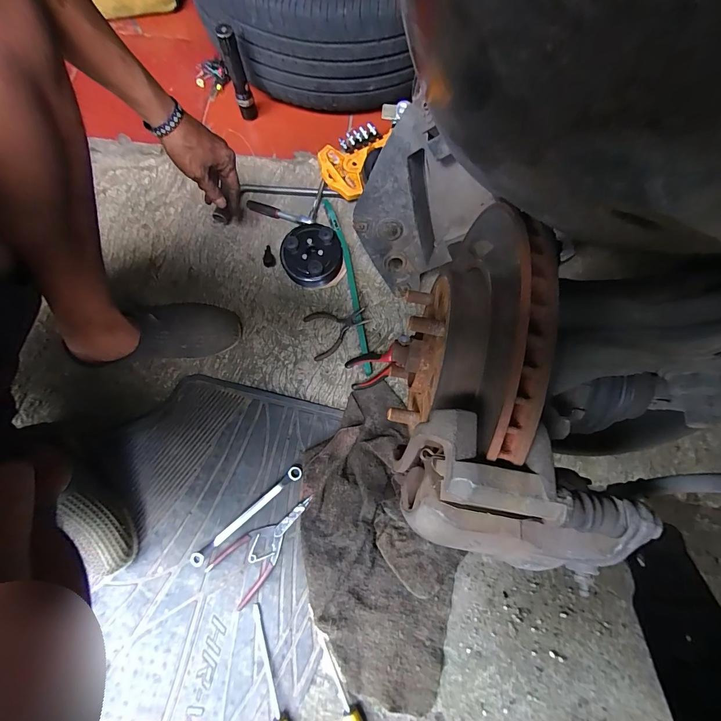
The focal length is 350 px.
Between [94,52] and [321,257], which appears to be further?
[321,257]

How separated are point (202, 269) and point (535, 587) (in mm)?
803

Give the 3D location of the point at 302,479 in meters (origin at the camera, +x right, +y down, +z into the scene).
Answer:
(-0.097, 0.200, 0.584)

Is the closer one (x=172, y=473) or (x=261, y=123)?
(x=172, y=473)

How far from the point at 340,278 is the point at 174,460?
0.438 m

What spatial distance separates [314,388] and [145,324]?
0.965 ft

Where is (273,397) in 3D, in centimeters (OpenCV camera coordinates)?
(-15.5, 6.6, 62.0)

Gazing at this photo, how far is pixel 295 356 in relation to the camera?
0.639 metres

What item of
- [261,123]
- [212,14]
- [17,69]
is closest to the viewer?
[17,69]

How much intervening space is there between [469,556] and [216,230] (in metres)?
0.750

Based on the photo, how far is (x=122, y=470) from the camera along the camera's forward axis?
0.591 metres

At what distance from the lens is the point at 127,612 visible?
0.548 metres

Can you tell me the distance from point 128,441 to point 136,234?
1.297 feet

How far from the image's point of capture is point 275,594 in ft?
1.809

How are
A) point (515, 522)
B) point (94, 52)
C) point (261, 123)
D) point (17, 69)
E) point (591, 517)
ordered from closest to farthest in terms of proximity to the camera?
point (591, 517) < point (515, 522) < point (17, 69) < point (94, 52) < point (261, 123)

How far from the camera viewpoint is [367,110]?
0.729m

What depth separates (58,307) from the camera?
1.606ft

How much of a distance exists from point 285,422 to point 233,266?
12.61 inches

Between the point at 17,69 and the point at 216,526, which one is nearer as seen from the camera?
the point at 17,69

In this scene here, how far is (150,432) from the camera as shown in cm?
59.8

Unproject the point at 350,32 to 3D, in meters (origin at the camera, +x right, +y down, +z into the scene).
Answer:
(-0.016, -0.558, 0.591)

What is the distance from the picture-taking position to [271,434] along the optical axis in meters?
0.607

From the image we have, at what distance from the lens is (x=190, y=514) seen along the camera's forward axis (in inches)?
22.78
